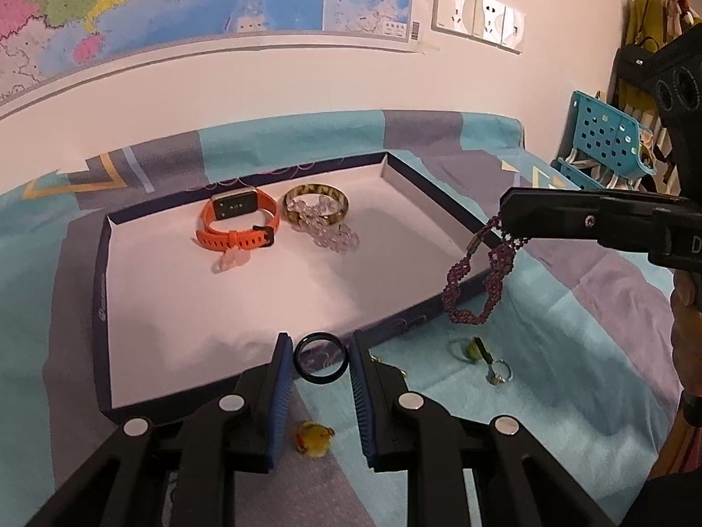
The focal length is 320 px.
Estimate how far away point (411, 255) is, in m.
0.26
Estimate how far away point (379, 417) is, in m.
0.07
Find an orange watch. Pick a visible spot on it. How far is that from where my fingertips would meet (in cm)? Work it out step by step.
Where the fingertips would meet: pixel (318, 343), depth ≈ 13.1 cm
Orange watch: pixel (228, 205), depth ≈ 27.3 cm
Forward = object depth - fingertip depth = 27.3 - 13.1 = 14.2 cm
Right of the fingertips ≈ -8.0 cm
Down from the fingertips ≈ -8.4 cm
Distance = √(forward² + right² + down²) = √(14.2² + (-8.0)² + (-8.4)²) = 18.3 cm
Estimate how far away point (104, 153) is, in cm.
29.8
